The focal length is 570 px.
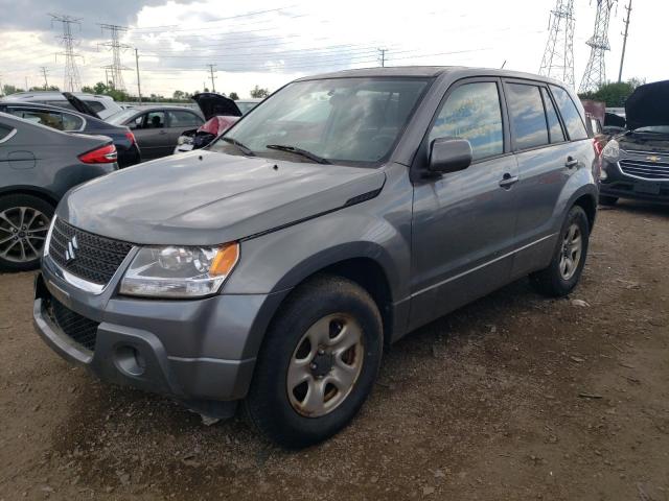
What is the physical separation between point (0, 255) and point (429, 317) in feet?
13.0

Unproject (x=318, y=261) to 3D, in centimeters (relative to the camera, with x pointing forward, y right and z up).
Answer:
(252, -7, -5)

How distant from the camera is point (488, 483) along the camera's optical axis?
2.52 m

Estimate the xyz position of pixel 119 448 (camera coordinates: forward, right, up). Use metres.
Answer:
(2.74, -1.03, -0.95)

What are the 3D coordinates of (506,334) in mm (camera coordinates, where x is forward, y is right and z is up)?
(4125, 1247, -610)

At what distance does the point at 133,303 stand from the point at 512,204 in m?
2.52

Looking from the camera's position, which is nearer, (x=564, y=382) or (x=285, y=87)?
(x=564, y=382)

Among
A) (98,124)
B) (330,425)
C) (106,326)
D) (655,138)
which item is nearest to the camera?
(106,326)

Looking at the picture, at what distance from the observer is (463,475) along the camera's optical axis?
257 cm

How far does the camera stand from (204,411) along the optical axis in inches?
96.5

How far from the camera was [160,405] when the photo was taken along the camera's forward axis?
3088mm

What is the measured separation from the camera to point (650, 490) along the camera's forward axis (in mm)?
2508

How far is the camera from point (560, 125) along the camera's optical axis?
4.57 m

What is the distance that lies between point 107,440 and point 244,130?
214cm

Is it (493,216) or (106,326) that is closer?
(106,326)

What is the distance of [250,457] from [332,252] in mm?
1051

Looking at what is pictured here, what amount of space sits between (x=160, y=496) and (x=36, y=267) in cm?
359

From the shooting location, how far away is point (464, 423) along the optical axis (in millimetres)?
2980

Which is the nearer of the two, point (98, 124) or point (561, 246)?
point (561, 246)

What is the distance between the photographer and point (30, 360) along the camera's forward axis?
141 inches

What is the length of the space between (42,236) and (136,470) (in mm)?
3408

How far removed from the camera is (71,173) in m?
5.37

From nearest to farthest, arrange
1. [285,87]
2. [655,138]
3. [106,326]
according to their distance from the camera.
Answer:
[106,326], [285,87], [655,138]
